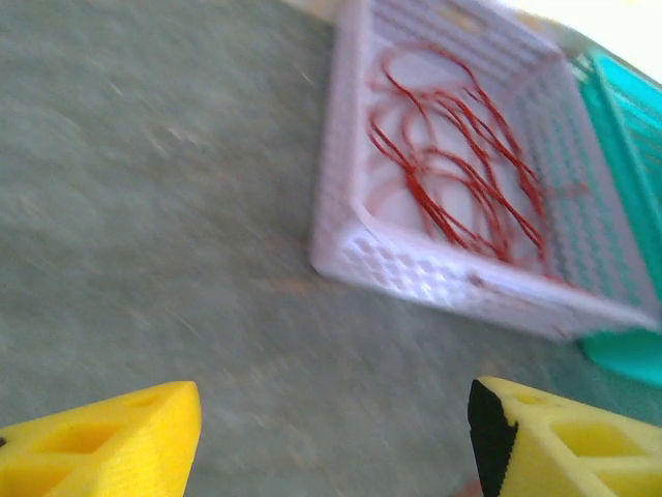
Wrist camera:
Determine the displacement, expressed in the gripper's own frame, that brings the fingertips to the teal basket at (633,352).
23.6 centimetres to the right, 13.7 centimetres down and 18.2 centimetres forward.
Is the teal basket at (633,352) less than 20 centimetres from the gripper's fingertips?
Nope.
